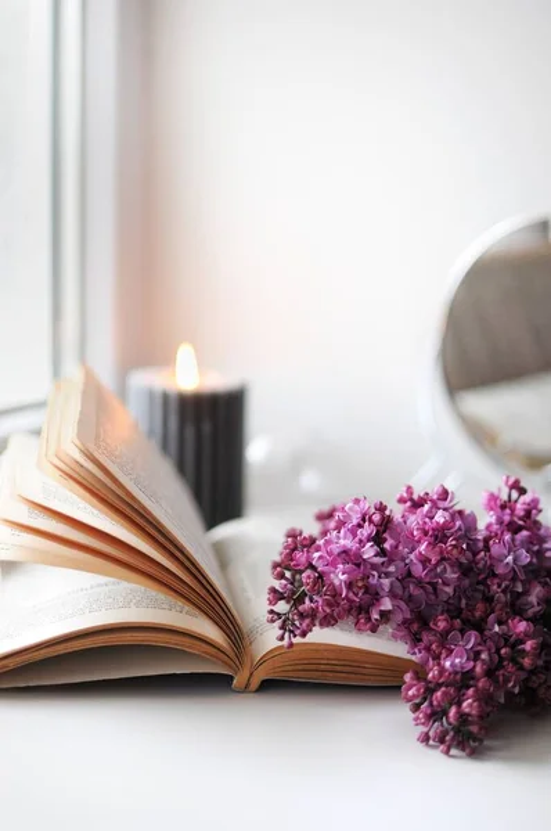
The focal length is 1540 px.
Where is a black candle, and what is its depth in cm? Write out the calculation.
Position in the image: (195, 430)
Opposite edges: (162, 367), (240, 515)
Span in the image = sqrt((240 - 162)^2 + (515 - 367)^2) = 167 px
Real span: about 9.6 cm
Distance = focal length * real span / span in the image = 1540 * 9.6 / 167 = 88.5 cm
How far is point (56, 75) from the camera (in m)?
0.962
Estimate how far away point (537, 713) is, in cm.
59.3
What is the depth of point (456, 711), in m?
0.553
